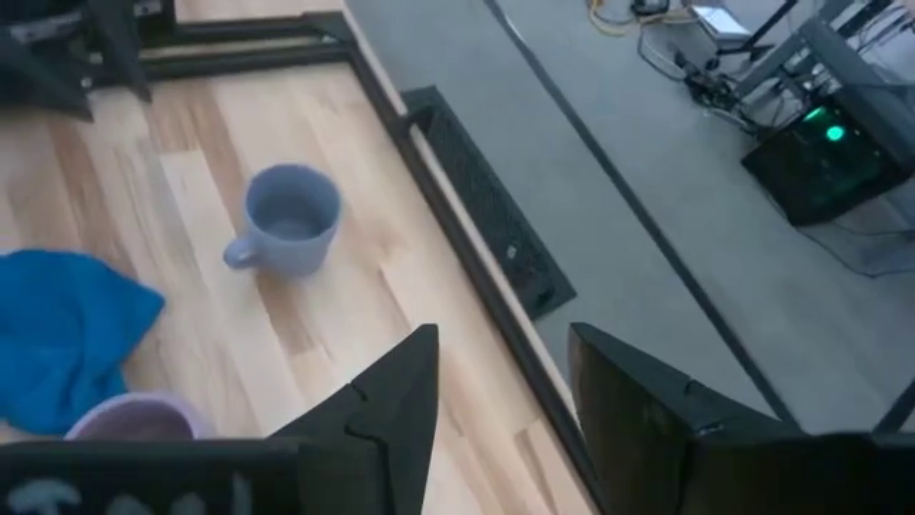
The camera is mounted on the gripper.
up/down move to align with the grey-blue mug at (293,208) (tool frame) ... 65 millimetres down
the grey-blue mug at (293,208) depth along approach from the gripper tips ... 381 millimetres
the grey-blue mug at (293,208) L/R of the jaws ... left
